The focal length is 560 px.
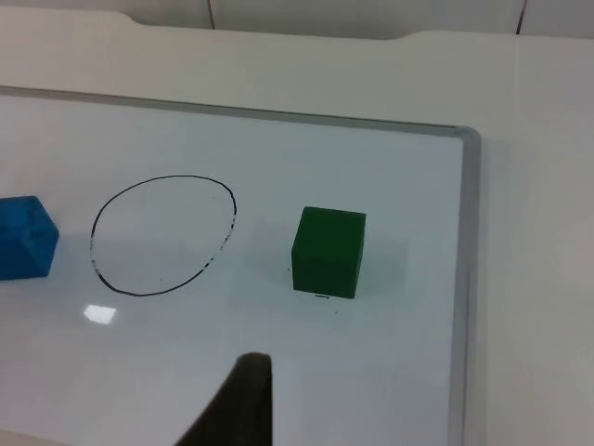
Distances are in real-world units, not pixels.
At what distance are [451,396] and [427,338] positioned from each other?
4.6 centimetres

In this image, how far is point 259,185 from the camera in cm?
53.3

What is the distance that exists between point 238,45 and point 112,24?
7.31 inches

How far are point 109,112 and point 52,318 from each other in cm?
26.6

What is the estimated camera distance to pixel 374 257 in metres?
0.468

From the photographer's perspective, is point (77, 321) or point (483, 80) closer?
point (77, 321)

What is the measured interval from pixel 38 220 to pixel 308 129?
27.0 cm

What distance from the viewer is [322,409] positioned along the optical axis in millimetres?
384

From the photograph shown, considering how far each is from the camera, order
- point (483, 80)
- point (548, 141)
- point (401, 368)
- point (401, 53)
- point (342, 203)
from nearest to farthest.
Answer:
point (401, 368), point (342, 203), point (548, 141), point (483, 80), point (401, 53)

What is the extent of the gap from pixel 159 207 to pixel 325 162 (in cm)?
16.3

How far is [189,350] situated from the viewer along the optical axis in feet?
1.379

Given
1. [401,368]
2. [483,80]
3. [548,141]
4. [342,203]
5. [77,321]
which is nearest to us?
[401,368]

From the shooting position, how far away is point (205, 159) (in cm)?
56.2

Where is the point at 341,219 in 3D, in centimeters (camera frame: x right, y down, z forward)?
(3.4, -1.5, 42.7)

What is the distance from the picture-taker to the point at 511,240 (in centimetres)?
47.5

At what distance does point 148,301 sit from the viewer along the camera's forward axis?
1.481 ft

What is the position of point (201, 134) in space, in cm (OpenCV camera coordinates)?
(-9.7, -10.9, 58.8)

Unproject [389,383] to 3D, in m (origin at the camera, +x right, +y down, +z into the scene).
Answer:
(0.065, 0.100, 0.394)

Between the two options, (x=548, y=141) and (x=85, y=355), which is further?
(x=548, y=141)

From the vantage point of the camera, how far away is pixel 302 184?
0.530 metres

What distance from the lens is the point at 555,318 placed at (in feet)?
1.389

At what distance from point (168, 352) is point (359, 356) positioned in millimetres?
141

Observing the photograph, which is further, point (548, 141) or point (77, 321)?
point (548, 141)
